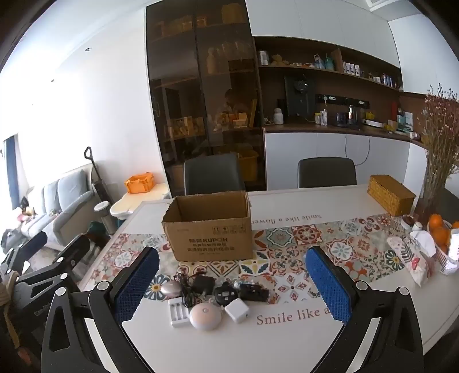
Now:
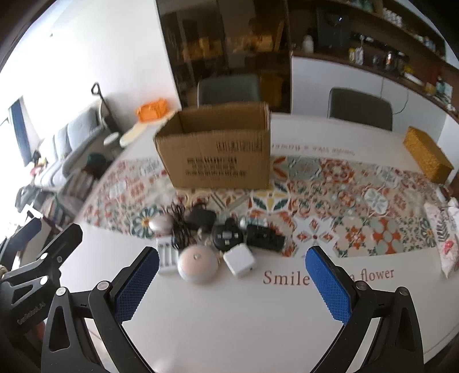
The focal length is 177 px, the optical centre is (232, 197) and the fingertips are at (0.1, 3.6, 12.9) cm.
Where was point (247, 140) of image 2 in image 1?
[234, 225]
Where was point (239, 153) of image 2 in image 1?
[229, 234]
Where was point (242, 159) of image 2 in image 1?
[231, 238]
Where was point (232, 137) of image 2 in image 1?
[224, 223]
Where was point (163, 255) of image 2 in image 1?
[175, 312]
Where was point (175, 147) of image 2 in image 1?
[180, 230]
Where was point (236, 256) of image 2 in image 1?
[235, 306]
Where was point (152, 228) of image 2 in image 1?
[162, 292]
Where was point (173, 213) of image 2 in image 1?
[179, 281]
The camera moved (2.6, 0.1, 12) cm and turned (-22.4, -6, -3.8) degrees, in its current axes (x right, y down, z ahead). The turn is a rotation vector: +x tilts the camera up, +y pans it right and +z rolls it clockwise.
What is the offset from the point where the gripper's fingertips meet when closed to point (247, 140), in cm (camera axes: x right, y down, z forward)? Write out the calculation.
Same point in image 1: (234, 225)
Lens distortion: too large to triangulate
Depth by eye ≈ 29.3 cm
Right of the camera ≈ 2.6 cm
Down from the camera ≈ -9.8 cm
From the fingertips = (right, down, depth) - fingertips = (2.6, -9.8, 29.3) - (0.1, 3.6, 12.9) = (2.5, -13.4, 16.4) cm
Between the fingers? no
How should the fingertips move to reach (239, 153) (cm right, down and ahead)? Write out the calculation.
Same point in image 1: (229, 234)
Lens distortion: too large to triangulate
Depth by eye ≈ 31.7 cm
Right of the camera ≈ 1.4 cm
Down from the camera ≈ -8.1 cm
From the fingertips = (right, down, depth) - fingertips = (1.4, -8.1, 31.7) - (0.1, 3.6, 12.9) = (1.3, -11.7, 18.8) cm
Between the fingers? no
